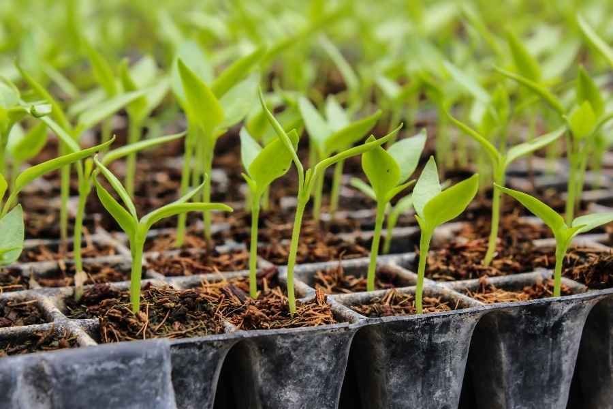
1. Hey, how wide's the green stem at pixel <294, 248>?
around 0.002 m
2. Before I go further, how long is the green stem at pixel <294, 248>?
around 0.036 m
3. How far does the green leaf at pixel <54, 165> extend at its longest?
around 0.032 m
4. Measure how far the green leaf at pixel <54, 165> and the green stem at pixel <294, 248> are from each other.
around 0.072 m
5. How far back from the lens is the green stem at pixel <294, 248>?
around 0.372 m
